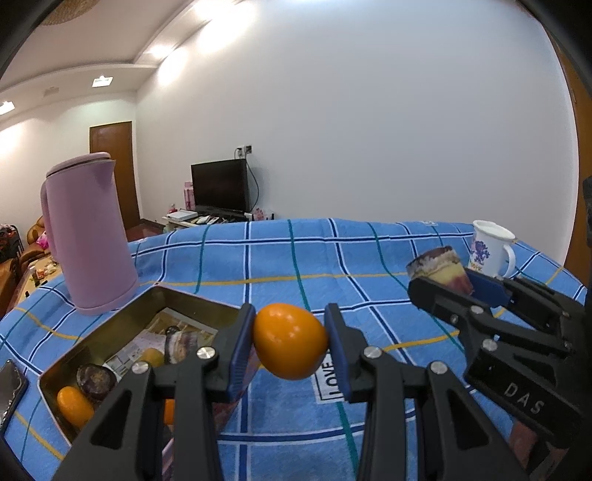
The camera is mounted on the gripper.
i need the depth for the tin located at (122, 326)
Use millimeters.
188 mm or so.
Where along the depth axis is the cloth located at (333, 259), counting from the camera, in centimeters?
I'd estimate 37.6 cm.
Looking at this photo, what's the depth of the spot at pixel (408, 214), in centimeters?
I'd say 121.2 cm.
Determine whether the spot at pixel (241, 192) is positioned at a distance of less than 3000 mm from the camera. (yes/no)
yes
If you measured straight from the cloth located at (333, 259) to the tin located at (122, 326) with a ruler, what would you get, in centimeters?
approx 32.4 cm
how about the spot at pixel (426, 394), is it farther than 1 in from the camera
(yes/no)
yes
